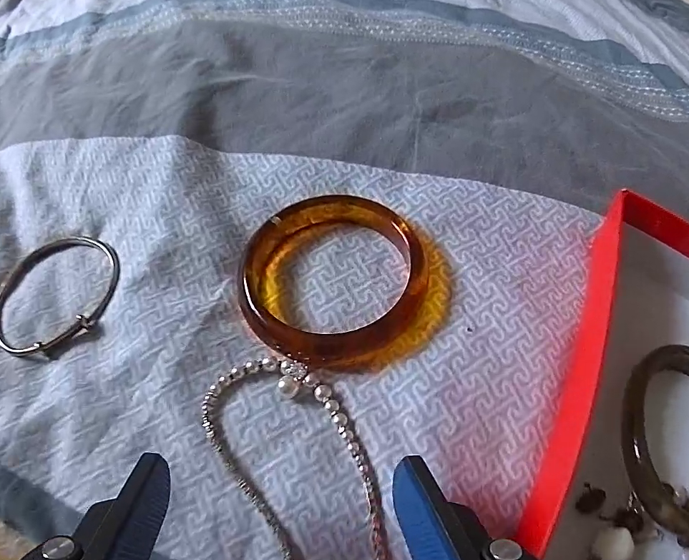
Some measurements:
How much greater is the camera distance to point <499, 54> than to point <318, 97>?
(A) 7 cm
(B) 4 cm

B

Distance of point <619, 314> from the lens?
(A) 15 cm
(B) 8 cm

A

Please compare the red box at <569, 434> and point <355, 237> and say which is nearer to the camera.
(A) the red box at <569, 434>
(B) point <355, 237>

A

Is point <111, 111> or point <304, 531> the nearer one?
(A) point <111, 111>
(B) point <304, 531>

B

From the camera, how far is point <230, 460>?
(A) 8 cm
(B) 13 cm
(C) 21 cm
(D) 33 cm

B

distance the red box at <569, 434> and point <111, 111>
(A) 15 cm
(B) 29 cm

B

